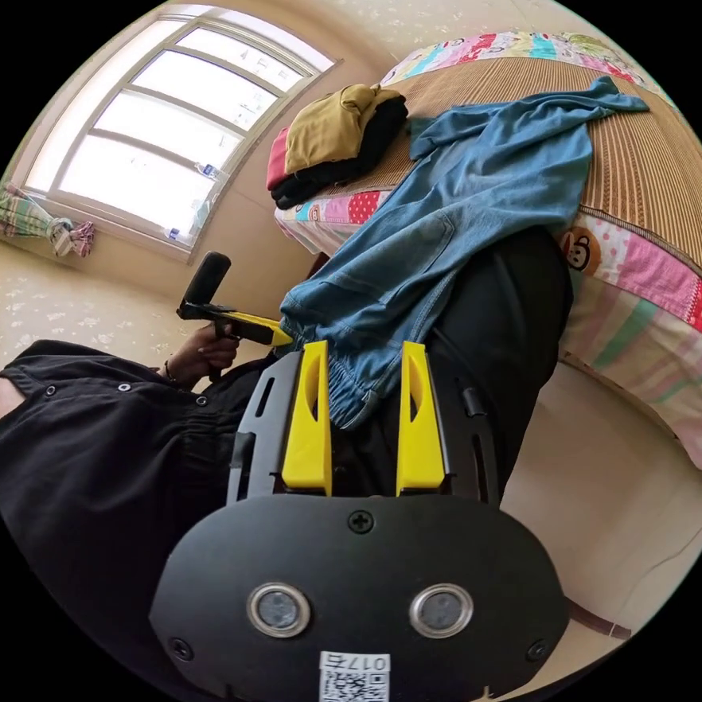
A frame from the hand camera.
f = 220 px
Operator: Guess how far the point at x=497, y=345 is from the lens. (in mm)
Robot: 168 mm.
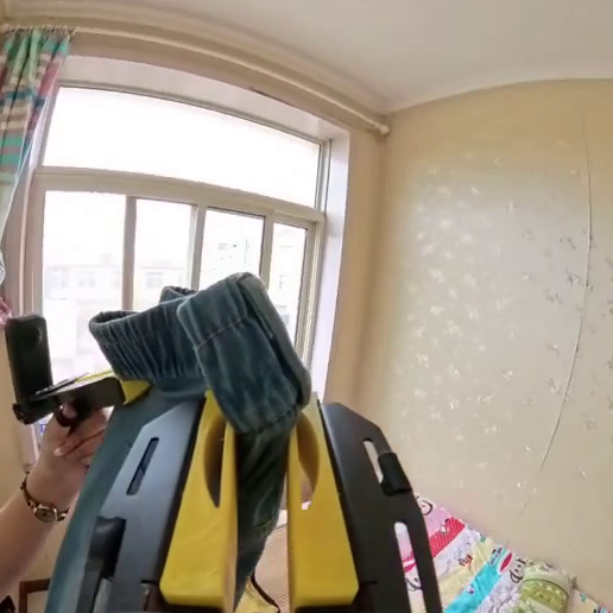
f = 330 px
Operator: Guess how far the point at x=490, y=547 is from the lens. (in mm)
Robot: 1403 mm.
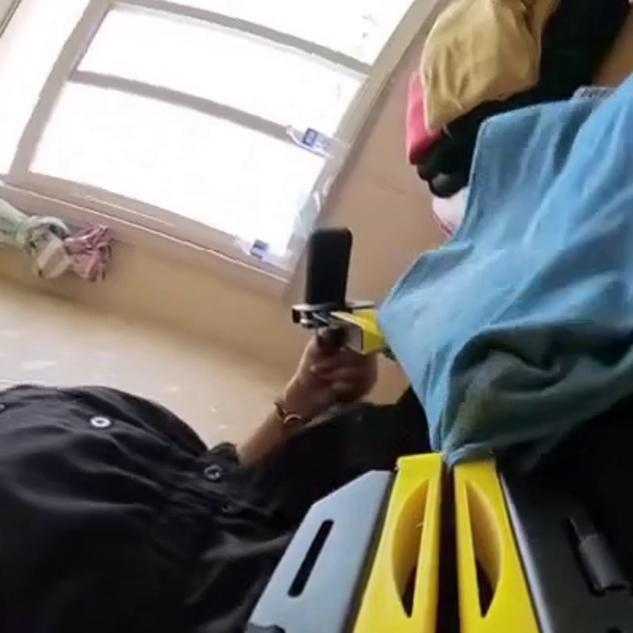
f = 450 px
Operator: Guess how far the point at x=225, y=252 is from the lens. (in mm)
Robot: 1936 mm.
